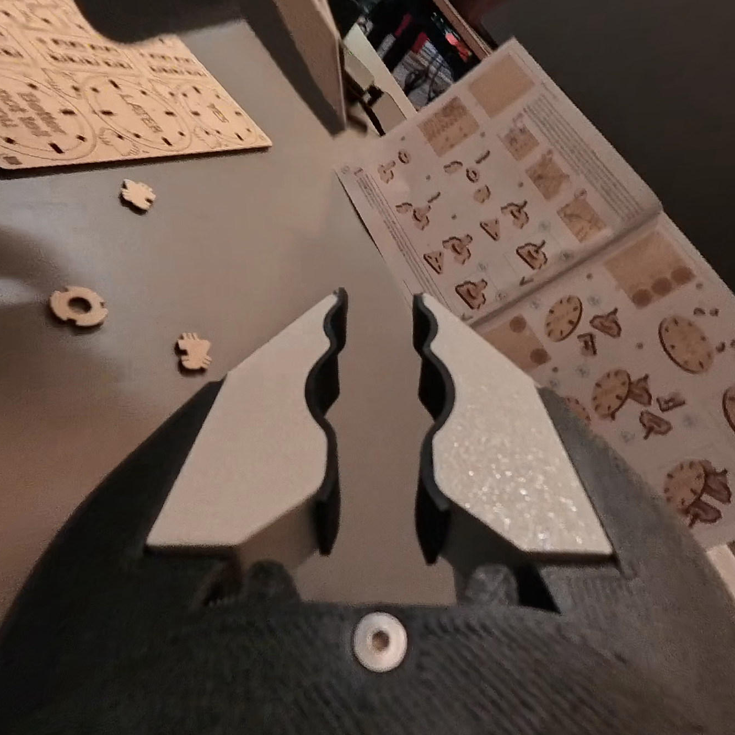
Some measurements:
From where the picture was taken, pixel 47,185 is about 18.3 cm away.
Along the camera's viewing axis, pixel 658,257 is 26.6 cm out.
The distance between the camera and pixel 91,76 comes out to 22.8 cm.
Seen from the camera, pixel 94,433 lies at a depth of 15.1 cm.
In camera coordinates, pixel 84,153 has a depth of 20.0 cm.
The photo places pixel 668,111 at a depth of 28.5 cm.
